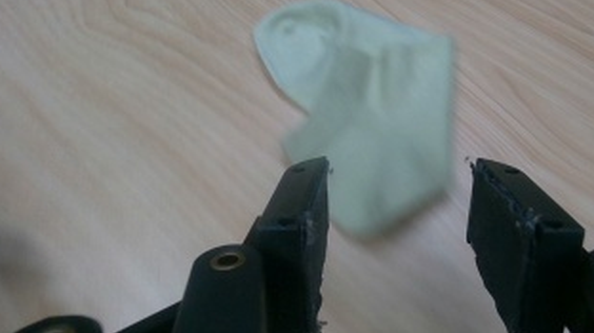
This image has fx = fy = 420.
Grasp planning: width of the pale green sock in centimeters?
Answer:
Approximately 8.2 centimeters
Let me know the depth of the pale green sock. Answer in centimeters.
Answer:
Approximately 21.6 centimeters
